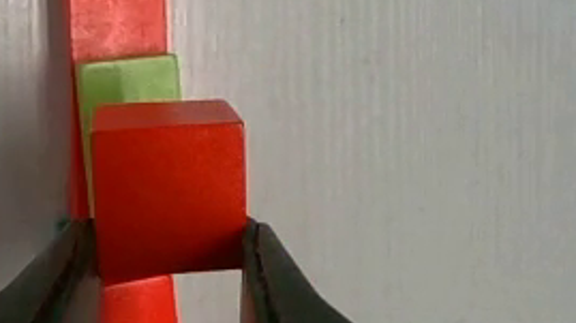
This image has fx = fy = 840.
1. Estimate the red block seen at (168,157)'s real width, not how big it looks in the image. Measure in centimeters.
I'd say 2.4 cm.
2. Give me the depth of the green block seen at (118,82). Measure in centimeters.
It's about 20.2 cm away.
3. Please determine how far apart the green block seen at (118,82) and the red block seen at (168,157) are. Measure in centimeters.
My estimate is 7.1 cm.
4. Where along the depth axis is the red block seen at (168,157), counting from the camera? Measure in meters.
About 0.135 m.
